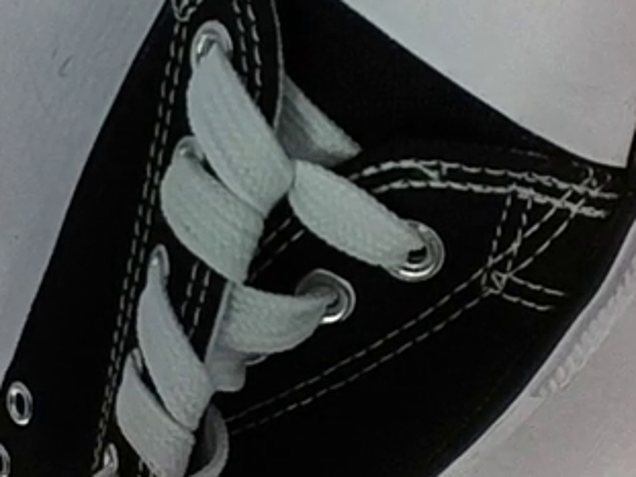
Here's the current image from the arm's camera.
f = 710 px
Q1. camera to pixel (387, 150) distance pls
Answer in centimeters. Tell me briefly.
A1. 9.0 cm.

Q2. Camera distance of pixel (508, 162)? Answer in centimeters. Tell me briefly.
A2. Maybe 8.5 cm.

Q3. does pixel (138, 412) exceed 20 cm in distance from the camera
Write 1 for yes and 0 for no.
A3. 0

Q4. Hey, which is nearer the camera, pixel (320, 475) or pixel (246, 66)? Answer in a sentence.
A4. Pixel (246, 66) is closer to the camera.

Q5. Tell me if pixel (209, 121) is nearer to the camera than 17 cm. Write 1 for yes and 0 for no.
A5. 1

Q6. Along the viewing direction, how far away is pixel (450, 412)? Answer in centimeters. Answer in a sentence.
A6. Pixel (450, 412) sits about 10.4 cm away.

